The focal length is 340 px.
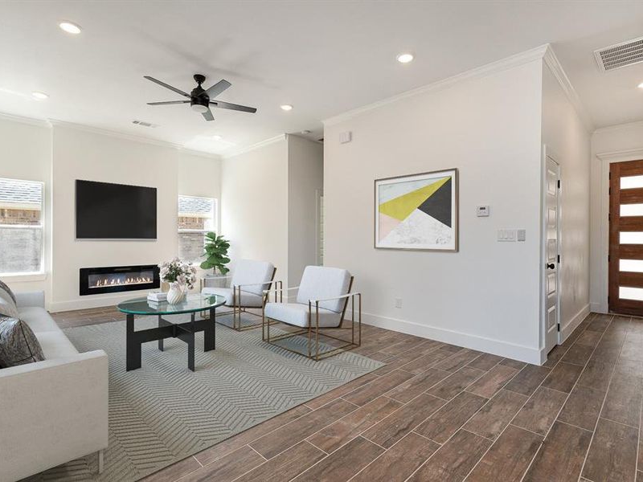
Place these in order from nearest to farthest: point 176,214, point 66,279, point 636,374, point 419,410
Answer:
point 419,410
point 636,374
point 66,279
point 176,214

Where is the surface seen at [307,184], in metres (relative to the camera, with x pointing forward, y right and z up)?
(6.38, -0.26, 1.06)

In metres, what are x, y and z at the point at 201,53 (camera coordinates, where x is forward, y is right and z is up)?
(3.43, -1.20, 1.88)

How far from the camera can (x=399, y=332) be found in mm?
4322

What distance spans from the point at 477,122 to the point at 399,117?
3.36ft

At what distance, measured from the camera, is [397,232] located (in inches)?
171

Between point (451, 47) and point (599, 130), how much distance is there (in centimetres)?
402

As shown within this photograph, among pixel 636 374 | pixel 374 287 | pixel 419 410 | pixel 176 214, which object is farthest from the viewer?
pixel 176 214

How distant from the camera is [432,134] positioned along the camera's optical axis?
4015 millimetres

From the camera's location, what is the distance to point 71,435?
1.65 metres

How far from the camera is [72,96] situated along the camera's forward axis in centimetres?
455

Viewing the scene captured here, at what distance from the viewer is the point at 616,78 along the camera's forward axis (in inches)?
148

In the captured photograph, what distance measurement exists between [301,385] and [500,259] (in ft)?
7.73

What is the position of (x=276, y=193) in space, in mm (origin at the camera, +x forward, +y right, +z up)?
(6329, -822, 888)

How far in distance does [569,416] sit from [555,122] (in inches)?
117

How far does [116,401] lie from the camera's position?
2.56 meters

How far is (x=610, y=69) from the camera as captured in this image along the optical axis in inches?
140

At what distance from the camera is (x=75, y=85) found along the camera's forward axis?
4.21 meters

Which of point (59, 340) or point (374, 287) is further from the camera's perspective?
point (374, 287)

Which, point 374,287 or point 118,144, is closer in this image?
point 374,287

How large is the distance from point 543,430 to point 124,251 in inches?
257

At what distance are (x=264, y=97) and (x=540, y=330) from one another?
417 centimetres

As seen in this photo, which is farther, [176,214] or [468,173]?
[176,214]
